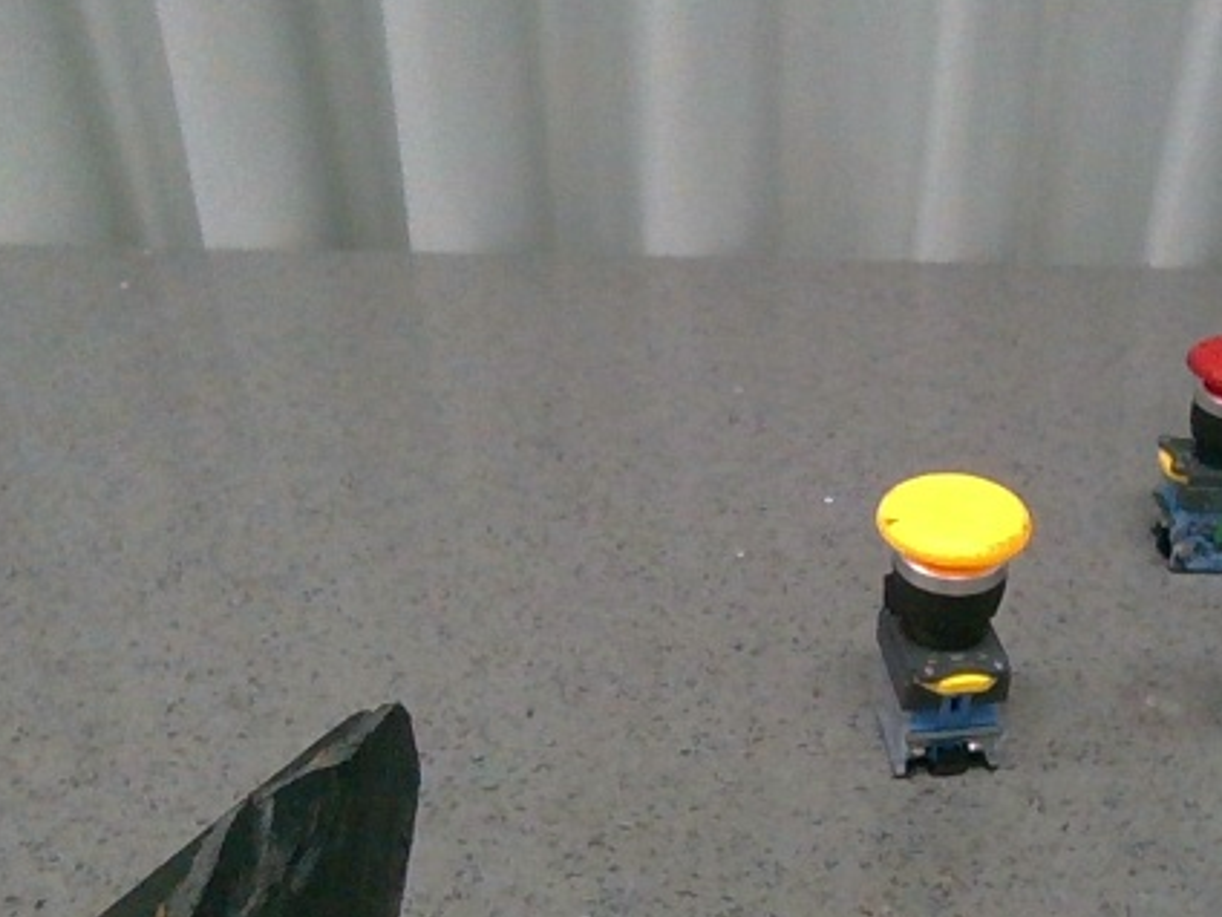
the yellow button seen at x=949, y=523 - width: 1.5in
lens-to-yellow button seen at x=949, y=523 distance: 11.3in
